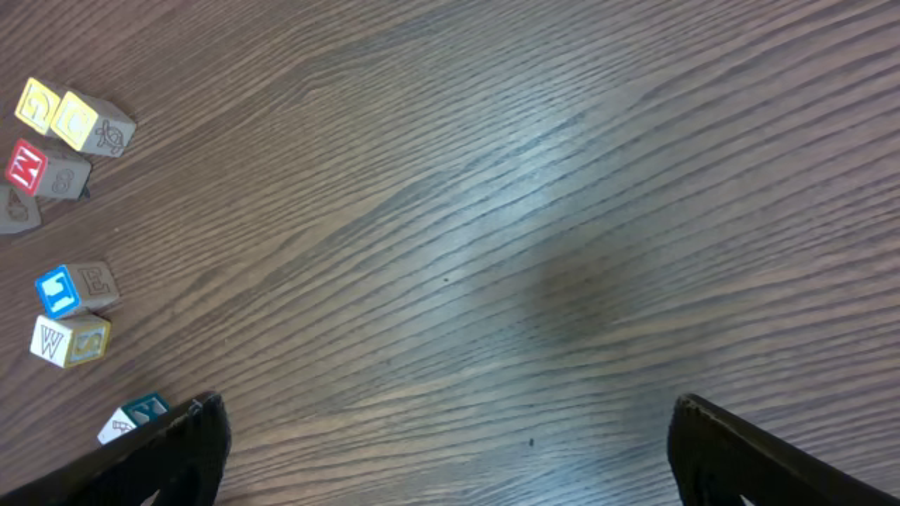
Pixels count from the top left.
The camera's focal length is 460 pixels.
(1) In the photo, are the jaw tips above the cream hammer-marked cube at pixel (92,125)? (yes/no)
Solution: No.
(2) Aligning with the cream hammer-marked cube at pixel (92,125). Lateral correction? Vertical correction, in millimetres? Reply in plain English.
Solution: Needs 233 millimeters to the left and 23 millimeters up to point at the cream hammer-marked cube at pixel (92,125).
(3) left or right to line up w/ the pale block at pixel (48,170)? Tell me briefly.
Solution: Left, I think.
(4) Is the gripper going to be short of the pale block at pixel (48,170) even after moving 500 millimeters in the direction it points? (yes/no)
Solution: no
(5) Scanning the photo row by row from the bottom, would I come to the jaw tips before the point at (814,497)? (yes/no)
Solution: No.
